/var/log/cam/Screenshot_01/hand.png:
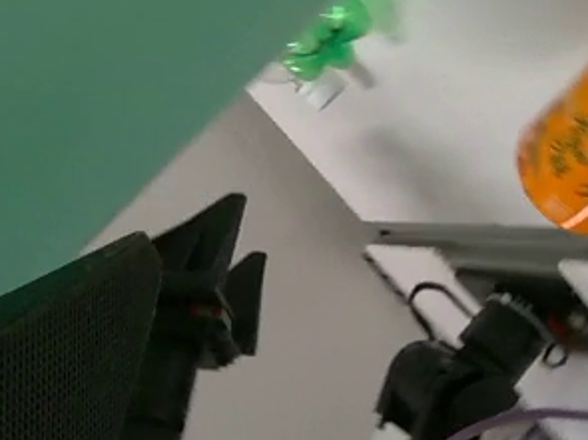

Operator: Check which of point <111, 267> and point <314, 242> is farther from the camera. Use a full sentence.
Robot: Comparing point <111, 267> with point <314, 242>, the object at greater depth is point <314, 242>.
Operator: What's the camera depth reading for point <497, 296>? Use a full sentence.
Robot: Point <497, 296> lies at roughly 0.651m from the camera.
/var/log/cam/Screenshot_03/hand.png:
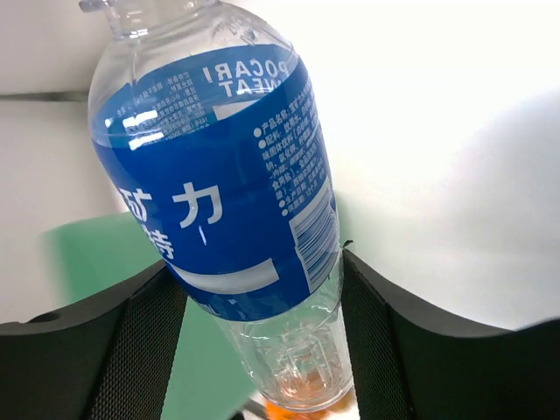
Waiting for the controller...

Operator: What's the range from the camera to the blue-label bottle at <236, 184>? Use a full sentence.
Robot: The estimated depth of the blue-label bottle at <236, 184> from the camera is 0.079m.
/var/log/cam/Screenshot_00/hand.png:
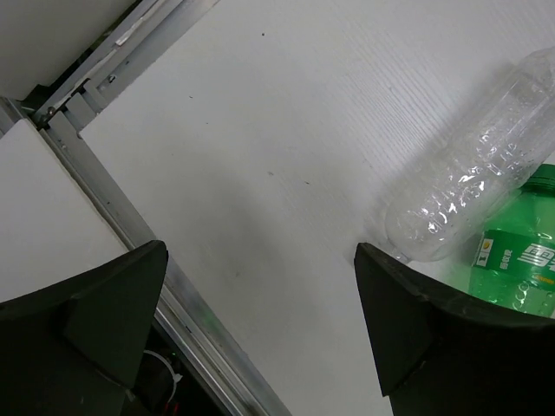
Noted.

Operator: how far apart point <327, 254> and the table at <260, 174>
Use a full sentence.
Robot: The Euclidean distance from point <327, 254> to the table at <260, 174> measures 0.098m.
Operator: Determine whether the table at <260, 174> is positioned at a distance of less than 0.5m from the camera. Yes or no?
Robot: Yes.
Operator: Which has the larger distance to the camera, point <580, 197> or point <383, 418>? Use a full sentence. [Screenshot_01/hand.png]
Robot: In terms of distance to the camera, between point <580, 197> and point <383, 418> the larger belongs to point <383, 418>.
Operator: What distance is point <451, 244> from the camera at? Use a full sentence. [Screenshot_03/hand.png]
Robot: The estimated depth of point <451, 244> from the camera is 0.338m.
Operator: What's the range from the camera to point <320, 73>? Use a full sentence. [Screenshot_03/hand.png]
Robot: Relative to the camera, point <320, 73> sits at a depth of 0.400m.
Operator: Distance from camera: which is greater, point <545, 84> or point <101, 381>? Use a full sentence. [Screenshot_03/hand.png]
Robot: From the camera's viewpoint, the farther of point <545, 84> and point <101, 381> is point <545, 84>.
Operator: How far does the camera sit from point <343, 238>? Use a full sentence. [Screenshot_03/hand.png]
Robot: From the look of it, point <343, 238> is 0.427m from the camera.
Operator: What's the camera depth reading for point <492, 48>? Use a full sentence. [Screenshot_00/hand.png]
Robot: Point <492, 48> is at a depth of 0.280m.
